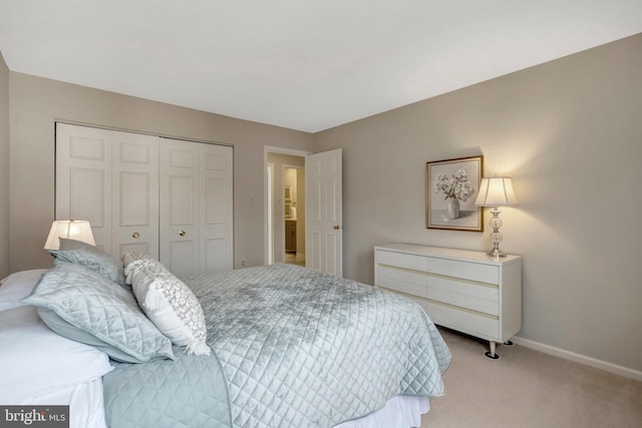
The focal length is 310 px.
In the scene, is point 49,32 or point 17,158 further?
point 17,158

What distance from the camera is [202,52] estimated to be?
236 centimetres

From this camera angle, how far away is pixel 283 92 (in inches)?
125

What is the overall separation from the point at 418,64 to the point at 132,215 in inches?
126

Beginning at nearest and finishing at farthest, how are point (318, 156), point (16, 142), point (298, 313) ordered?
1. point (298, 313)
2. point (16, 142)
3. point (318, 156)

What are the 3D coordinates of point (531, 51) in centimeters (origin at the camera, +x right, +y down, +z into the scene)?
(162, -125, 237)

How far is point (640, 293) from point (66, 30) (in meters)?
4.35

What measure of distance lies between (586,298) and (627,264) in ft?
1.22

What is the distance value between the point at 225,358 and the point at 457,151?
114 inches

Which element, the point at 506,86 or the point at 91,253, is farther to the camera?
the point at 506,86

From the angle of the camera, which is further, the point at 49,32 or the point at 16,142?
the point at 16,142

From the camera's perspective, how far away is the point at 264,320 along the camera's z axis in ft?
4.86

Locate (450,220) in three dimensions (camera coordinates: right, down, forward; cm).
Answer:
(133, 6, 315)

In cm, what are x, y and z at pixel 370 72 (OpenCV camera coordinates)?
(44, -125, 271)

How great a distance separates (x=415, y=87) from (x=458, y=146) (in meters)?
0.74

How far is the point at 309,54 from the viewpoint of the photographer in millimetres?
2396

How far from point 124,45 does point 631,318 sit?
416 cm

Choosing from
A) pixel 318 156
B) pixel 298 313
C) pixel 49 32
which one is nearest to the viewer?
pixel 298 313

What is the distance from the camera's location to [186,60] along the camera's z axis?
2.49m

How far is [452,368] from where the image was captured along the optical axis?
2312 millimetres

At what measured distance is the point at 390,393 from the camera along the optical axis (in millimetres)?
1558

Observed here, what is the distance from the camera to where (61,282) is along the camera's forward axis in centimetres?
105

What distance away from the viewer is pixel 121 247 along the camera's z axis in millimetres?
3238
